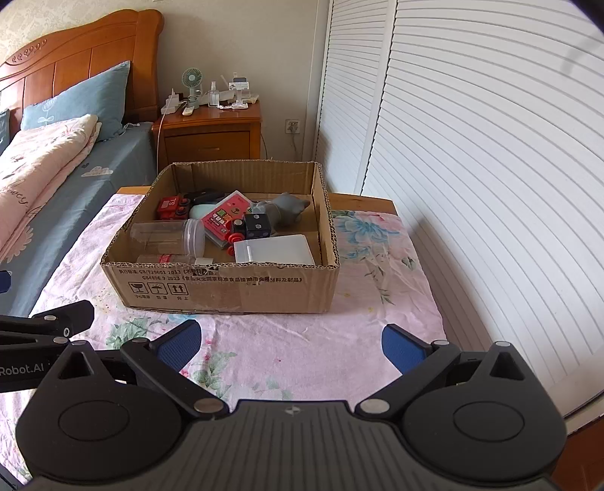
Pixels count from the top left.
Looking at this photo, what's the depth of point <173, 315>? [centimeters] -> 30.3 centimeters.
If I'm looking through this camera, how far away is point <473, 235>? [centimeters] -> 40.5 centimeters.
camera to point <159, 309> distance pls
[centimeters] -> 30.0 centimeters.
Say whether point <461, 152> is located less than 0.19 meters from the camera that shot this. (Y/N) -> N.
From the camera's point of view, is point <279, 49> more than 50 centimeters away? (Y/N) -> Y.
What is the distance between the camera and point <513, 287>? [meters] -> 0.318 meters.
